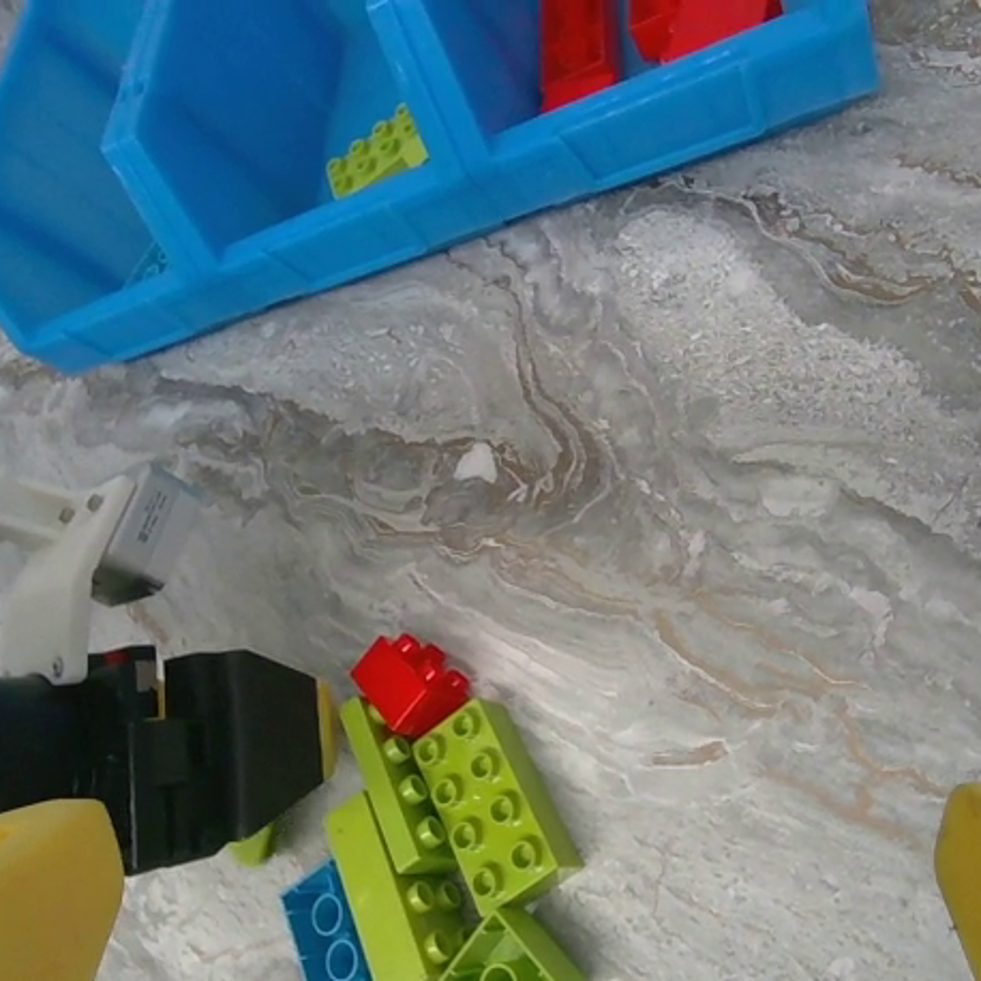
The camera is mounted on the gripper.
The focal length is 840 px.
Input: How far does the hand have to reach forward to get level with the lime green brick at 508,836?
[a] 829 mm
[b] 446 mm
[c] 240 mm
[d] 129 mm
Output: d
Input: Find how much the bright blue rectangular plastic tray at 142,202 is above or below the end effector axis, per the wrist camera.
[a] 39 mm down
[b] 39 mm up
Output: b
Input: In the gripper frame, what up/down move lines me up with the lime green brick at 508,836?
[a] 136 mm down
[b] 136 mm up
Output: a
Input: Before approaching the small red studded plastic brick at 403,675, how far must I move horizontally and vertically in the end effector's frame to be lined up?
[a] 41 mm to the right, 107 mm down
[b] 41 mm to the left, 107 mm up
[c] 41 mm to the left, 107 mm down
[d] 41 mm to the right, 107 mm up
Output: c
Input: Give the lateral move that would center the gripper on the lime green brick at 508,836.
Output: 4 mm to the left.
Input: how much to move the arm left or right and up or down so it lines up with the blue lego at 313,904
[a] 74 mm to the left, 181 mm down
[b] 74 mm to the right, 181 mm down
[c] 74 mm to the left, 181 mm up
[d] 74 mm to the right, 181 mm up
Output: a
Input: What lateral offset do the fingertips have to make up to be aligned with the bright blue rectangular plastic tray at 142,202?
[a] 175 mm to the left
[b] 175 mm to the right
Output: a
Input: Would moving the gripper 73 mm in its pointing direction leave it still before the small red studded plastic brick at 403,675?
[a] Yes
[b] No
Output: a
